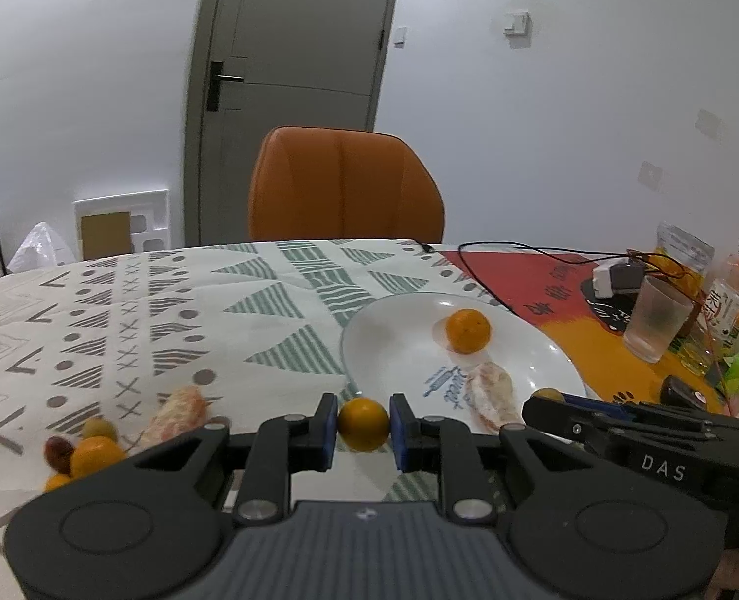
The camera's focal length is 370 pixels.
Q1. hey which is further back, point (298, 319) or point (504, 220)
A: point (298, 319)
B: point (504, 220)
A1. B

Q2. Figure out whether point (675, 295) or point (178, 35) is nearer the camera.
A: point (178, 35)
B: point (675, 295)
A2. B

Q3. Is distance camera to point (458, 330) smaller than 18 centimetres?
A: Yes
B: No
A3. B

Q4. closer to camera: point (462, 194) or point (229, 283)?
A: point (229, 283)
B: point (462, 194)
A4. A

